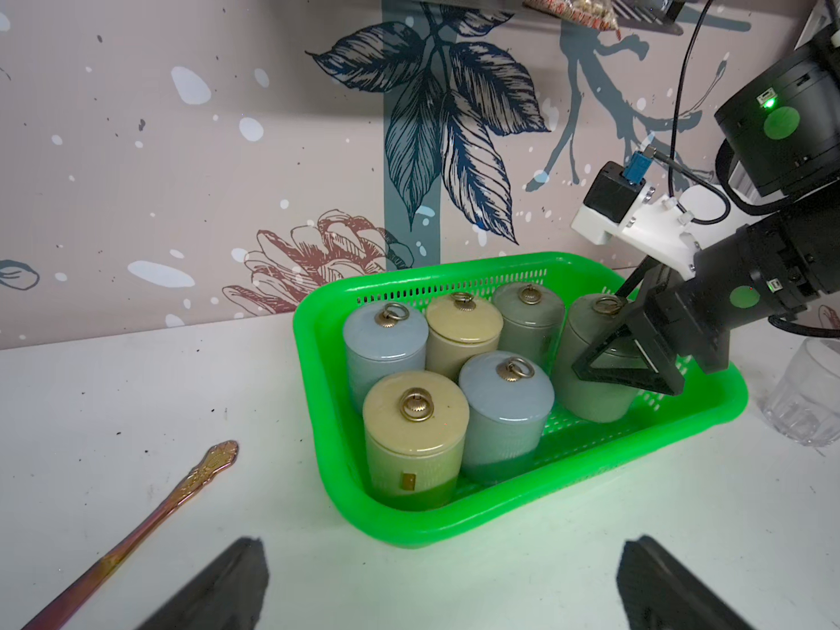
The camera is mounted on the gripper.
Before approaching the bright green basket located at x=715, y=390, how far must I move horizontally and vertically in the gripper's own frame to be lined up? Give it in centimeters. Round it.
25 cm to the right / 11 cm down
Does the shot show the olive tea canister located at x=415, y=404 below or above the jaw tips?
above
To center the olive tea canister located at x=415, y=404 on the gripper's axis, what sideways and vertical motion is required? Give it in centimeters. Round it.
2 cm to the left / 8 cm down
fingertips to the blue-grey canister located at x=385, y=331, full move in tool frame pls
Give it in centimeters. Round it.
5 cm to the left / 7 cm down / 25 cm forward
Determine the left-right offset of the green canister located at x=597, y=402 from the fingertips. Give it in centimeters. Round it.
14 cm to the right
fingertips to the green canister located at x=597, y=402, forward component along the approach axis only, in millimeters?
229 mm
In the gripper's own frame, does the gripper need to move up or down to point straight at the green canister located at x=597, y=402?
down
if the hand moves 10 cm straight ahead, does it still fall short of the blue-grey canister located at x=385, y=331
yep
